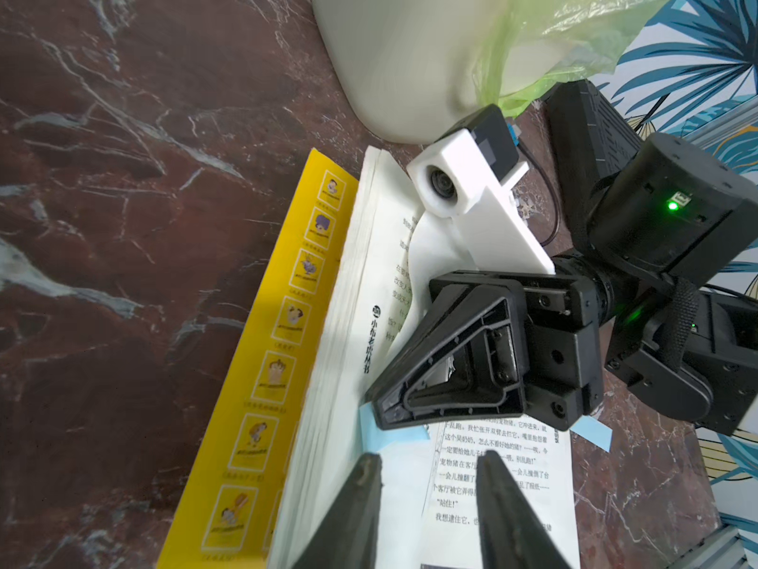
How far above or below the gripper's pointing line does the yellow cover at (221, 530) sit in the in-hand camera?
Around 5.5 cm down, I think.

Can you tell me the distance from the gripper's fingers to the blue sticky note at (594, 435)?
Distance is 39.4 cm.

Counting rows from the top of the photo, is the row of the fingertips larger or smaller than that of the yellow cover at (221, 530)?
The row number is smaller for the fingertips.

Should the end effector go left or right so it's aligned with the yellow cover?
I'd say left.

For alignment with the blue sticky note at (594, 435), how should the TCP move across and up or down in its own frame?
Move the gripper 21.1 cm right and 25.3 cm down.

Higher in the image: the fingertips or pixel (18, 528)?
The fingertips are higher in the image.

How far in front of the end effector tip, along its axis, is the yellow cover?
1.1 cm forward.

